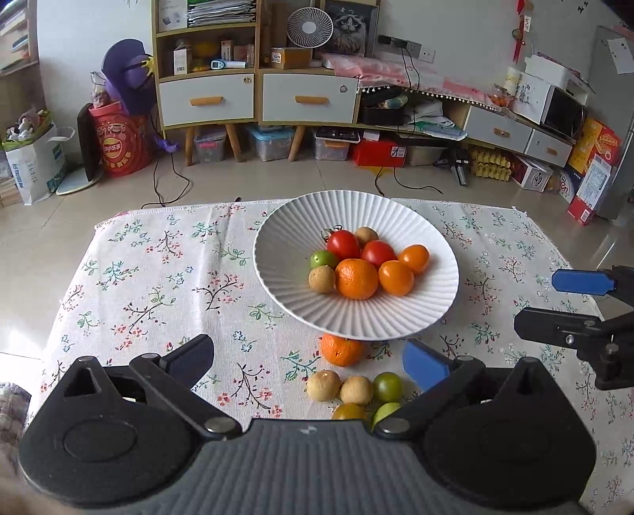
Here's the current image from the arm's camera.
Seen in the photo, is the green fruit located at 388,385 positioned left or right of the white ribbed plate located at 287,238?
Right
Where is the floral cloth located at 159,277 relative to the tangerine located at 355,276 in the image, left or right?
Left
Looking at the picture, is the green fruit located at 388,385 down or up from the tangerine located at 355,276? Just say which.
Down
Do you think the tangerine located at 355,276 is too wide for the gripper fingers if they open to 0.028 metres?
Yes
